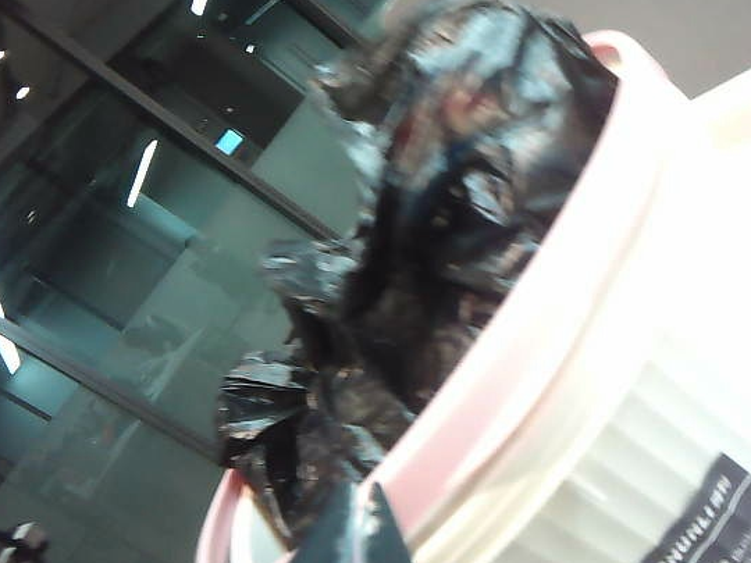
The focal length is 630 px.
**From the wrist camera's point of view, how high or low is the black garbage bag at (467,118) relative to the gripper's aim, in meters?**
Up 0.016 metres

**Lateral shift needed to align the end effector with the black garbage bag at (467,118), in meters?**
Right 0.022 metres

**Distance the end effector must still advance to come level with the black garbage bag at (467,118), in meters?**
0.109 metres

